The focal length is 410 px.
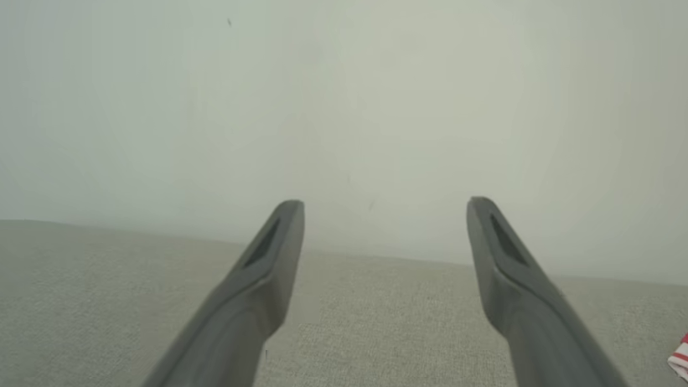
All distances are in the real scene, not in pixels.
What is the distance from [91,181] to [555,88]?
2.442 feet

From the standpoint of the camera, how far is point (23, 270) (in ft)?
1.528

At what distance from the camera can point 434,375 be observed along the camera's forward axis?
0.275 metres

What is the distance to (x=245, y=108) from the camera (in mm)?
607

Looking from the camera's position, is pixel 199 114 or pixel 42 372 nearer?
pixel 42 372

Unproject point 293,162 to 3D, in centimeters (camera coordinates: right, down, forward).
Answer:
(-7.1, -4.6, 61.0)

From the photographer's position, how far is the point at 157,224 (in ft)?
2.401

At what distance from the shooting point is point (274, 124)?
60.0 cm

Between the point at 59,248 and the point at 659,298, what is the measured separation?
65.4 cm

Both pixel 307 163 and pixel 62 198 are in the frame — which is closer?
pixel 307 163

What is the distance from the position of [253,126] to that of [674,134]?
1.803 ft

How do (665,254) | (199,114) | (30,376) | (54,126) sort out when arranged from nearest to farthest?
(30,376) → (665,254) → (199,114) → (54,126)

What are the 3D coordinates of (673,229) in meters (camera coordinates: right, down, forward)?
(0.420, 0.045, 0.463)

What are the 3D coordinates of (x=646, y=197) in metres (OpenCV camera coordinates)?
(0.380, 0.004, 0.463)

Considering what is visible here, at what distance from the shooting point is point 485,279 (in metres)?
0.088

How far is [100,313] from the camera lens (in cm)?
37.4

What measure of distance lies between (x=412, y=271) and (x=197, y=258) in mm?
237

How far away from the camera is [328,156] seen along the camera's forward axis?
0.589 meters

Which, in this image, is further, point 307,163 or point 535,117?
point 307,163

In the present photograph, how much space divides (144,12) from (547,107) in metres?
0.563

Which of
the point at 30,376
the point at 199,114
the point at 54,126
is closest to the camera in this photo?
the point at 30,376

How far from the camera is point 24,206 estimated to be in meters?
0.827

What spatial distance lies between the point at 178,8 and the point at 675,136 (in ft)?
2.176
